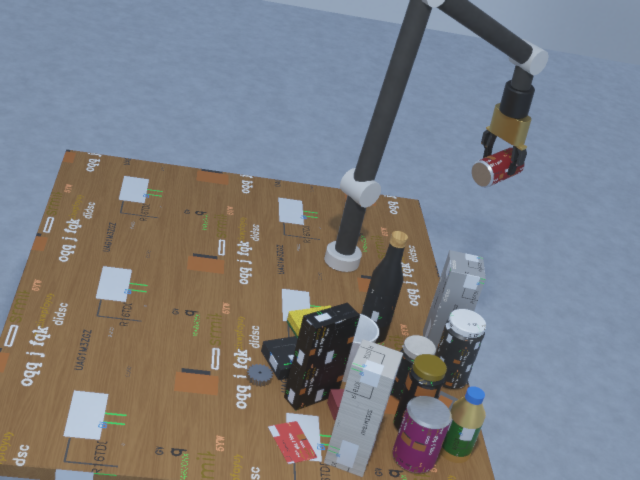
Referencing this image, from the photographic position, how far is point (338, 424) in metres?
1.490

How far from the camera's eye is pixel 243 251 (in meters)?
1.998

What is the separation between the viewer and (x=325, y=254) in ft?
6.638

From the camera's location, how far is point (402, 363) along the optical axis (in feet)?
5.457

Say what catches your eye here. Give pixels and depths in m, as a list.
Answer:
- can (493, 168): 2.170 m

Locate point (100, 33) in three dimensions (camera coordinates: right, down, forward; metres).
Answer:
(-1.154, -1.085, 4.988)

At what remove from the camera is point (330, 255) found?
1.997m

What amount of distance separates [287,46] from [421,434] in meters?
4.097

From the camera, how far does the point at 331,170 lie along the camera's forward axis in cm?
423.4

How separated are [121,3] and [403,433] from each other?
4.383 metres

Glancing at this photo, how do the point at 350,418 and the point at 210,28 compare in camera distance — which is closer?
the point at 350,418

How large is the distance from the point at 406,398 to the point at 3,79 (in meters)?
3.330

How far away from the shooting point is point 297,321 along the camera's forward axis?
179.1 centimetres

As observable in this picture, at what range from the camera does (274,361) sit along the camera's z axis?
169.0cm

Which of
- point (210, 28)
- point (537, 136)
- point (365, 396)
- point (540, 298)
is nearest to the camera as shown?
point (365, 396)

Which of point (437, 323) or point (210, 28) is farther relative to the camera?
point (210, 28)

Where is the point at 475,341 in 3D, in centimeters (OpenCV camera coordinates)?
(27.7, 18.1, 169.3)

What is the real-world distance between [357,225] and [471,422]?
1.812 ft
